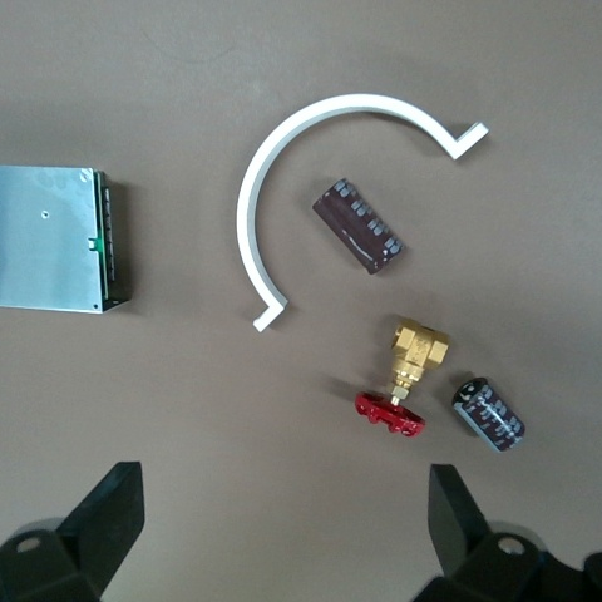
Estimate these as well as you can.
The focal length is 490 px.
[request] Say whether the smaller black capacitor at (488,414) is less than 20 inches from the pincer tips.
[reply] Yes.
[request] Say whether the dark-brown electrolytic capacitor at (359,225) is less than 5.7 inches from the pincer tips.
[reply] No.
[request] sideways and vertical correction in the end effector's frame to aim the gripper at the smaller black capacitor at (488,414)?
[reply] Right by 5.1 inches, down by 1.1 inches.
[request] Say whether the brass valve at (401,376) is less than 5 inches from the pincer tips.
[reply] No.
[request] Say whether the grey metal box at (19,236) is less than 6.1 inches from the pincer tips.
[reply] No.
